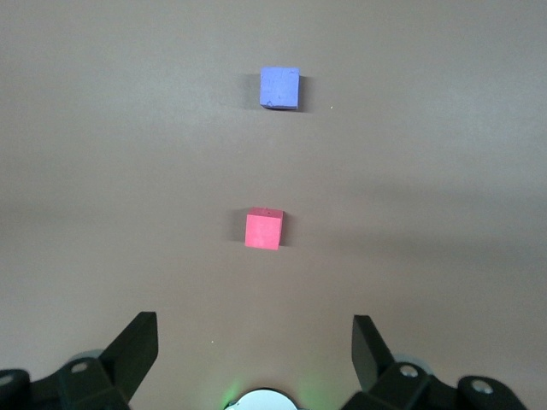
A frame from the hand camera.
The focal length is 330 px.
To touch the block at 279,81, the robot must shift its gripper 0.02 meters to the right, 0.23 meters up and 0.38 meters forward.
The red-pink cube is located 0.42 meters from the end effector's fingertips.
